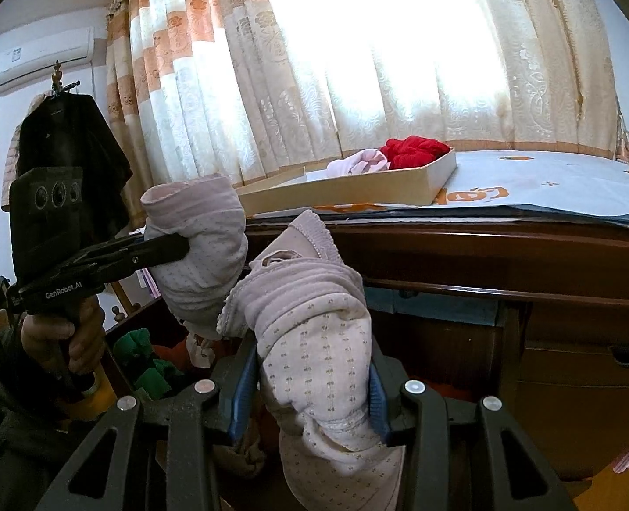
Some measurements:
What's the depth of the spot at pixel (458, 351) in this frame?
0.235 meters

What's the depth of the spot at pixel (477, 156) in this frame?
0.448 meters

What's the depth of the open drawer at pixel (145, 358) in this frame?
0.231 meters

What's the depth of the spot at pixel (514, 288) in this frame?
0.146 meters

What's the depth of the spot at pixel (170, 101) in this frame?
1.012 meters

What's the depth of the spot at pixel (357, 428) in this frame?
0.080 meters

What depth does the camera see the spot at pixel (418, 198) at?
0.190 meters

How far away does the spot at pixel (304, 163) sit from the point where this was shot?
0.883 meters

